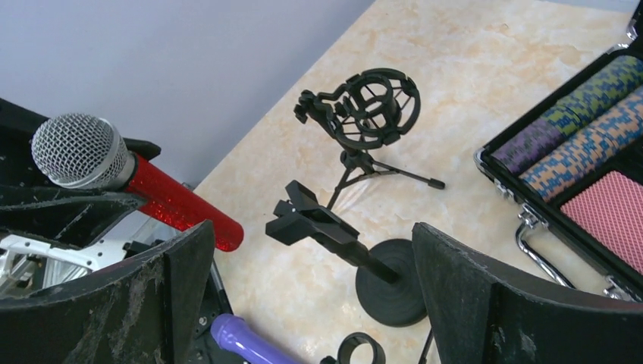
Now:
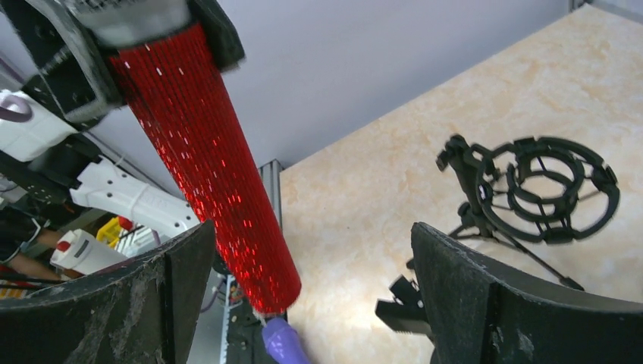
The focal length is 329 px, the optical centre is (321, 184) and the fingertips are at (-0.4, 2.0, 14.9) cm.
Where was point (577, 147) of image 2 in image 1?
[384, 70]
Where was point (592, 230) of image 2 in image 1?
[409, 122]
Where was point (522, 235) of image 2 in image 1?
[367, 145]
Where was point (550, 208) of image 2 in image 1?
[382, 120]
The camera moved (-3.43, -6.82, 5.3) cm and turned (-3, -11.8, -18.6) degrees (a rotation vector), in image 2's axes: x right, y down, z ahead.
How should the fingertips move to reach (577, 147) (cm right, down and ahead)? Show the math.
Same point in image 1: (384, 70)
Lens distortion: small
Without the rotation = (384, 70) rotated by (3, 11.8, 18.6) degrees = (499, 81)
Shift in x = 499 - 577 = -78 px
Pixels from centre = 499 - 321 = 178 px
Depth = (focal length · move right - pixels from centre · move ahead) / shift = (329 · (-3.43) - 178 · 5.3) / (-78) = (-1128.47 - 943.4) / (-78) = -2071.87 / (-78) = 26.6 cm
Right of the camera ≈ 21.0 cm
Down from the camera ≈ -3.0 cm
From the fingertips = (right, down, depth) - fingertips = (21.0, -3.0, 26.6) - (-0.4, 2.0, 14.9) = (21.4, -5.0, 11.7) cm
If I closed now, would that point be between the fingertips? no
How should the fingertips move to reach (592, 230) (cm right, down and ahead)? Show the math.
Same point in image 1: (409, 122)
Lens distortion: small
Without the rotation = (409, 122) rotated by (3, 11.8, 18.6) degrees = (507, 144)
Shift in y = 144 - 230 = -86 px
Pixels from centre = 144 - 184 = -40 px
Depth = (focal length · move down - pixels from centre · move ahead) / shift = (329 · (-6.82) - (-40) · 5.3) / (-86) = (-2243.78 - (-212)) / (-86) = -2031.78 / (-86) = 23.6 cm
Right of the camera ≈ 19.7 cm
Down from the camera ≈ 3.4 cm
From the fingertips = (right, down, depth) - fingertips = (19.7, 3.4, 23.6) - (-0.4, 2.0, 14.9) = (20.1, 1.4, 8.7) cm
If I closed now, would that point be between the fingertips? no
